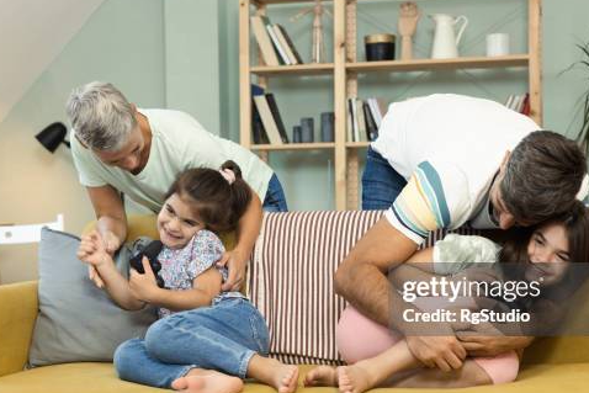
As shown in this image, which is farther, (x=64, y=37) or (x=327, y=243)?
(x=64, y=37)

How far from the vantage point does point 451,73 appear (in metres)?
4.91

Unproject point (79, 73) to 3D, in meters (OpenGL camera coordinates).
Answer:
(-1.20, 0.69, -5.30)

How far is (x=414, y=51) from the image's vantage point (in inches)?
197

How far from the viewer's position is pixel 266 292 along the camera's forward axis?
2.52 m

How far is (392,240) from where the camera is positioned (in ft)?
6.75

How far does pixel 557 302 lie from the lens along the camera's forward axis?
2.22 metres

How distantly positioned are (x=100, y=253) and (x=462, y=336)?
3.11 ft

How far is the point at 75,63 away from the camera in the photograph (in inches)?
209

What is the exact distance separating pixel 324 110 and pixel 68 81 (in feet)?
4.75

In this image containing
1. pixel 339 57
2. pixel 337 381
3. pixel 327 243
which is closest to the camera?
pixel 337 381

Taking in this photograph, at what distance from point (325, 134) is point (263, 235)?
2.32 meters

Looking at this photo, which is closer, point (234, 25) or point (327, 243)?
point (327, 243)

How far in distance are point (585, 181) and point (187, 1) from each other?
3.27 m

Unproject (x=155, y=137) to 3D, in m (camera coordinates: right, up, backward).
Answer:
(-0.36, 0.15, -2.46)

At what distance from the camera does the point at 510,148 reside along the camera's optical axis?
81.4 inches

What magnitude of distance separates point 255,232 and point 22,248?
3.09 metres

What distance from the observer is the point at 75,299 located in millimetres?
2510

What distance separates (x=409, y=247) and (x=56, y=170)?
3633 millimetres

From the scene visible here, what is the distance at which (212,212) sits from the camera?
94.7 inches

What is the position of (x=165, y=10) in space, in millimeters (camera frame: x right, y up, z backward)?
(-691, 999, -5085)

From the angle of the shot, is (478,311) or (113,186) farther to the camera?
(113,186)

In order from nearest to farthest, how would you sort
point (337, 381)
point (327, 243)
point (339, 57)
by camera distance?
point (337, 381), point (327, 243), point (339, 57)
